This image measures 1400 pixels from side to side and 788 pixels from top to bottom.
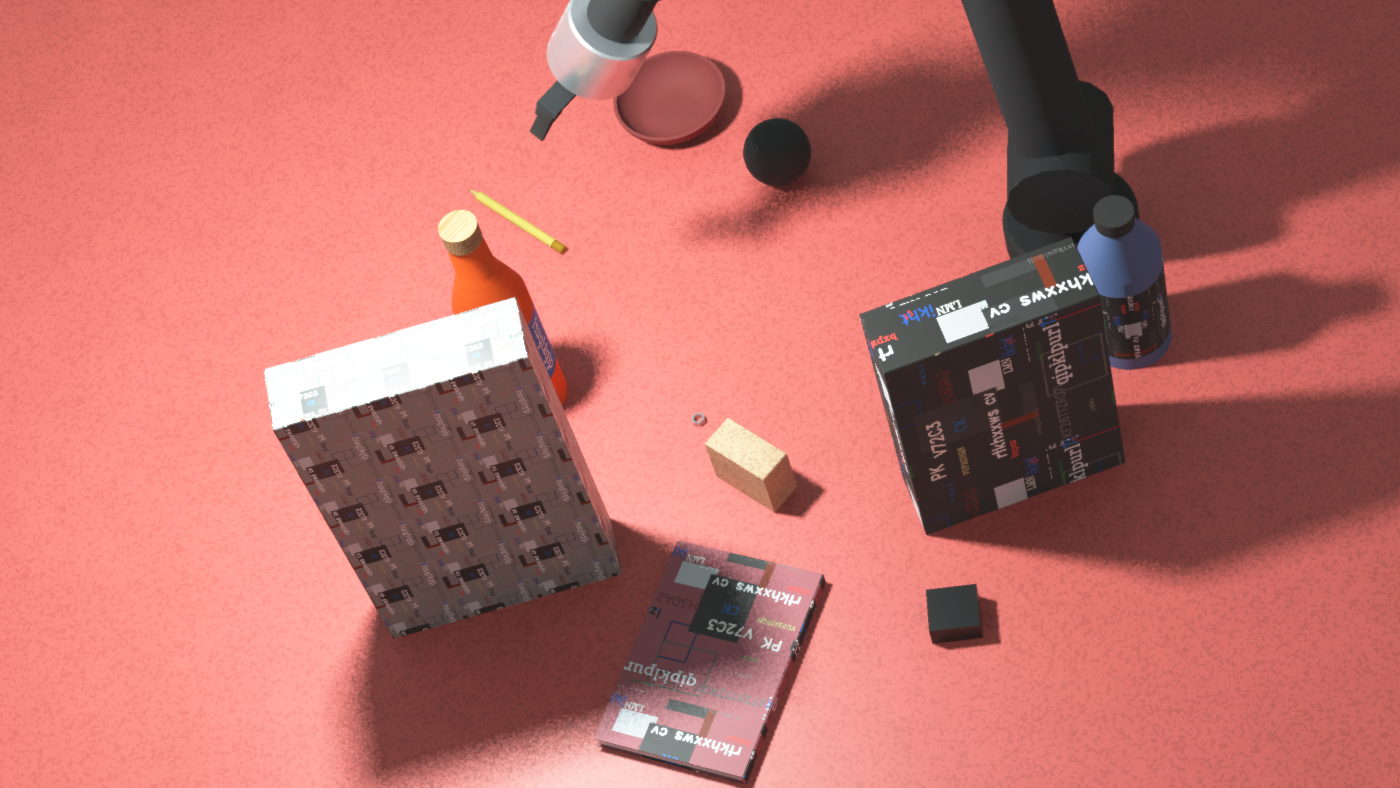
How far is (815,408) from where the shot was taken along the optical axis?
7.846 feet

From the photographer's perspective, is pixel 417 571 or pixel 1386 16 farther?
pixel 1386 16

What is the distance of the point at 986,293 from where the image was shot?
2.144 meters

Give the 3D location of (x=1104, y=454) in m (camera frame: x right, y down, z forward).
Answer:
(0.307, 0.046, 2.289)

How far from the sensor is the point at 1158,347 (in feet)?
7.680

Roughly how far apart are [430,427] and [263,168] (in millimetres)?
586

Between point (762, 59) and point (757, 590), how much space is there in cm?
53.4

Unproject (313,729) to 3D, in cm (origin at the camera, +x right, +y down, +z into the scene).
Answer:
(-29.7, 25.8, 231.9)

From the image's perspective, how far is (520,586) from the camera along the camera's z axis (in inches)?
91.57

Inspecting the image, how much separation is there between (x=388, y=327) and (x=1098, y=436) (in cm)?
62.0

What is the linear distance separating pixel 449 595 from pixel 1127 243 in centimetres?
58.0

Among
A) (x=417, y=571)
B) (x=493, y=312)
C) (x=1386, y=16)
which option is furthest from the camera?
(x=1386, y=16)

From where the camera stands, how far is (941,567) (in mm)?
2289

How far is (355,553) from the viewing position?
2.245 meters

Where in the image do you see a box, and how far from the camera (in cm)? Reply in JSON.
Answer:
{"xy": [997, 385], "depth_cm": 217.6}

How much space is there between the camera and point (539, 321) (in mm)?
2373

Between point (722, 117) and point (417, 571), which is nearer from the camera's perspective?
point (417, 571)

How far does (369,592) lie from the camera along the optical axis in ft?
7.514

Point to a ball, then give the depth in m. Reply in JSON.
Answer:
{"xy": [777, 152], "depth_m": 2.477}
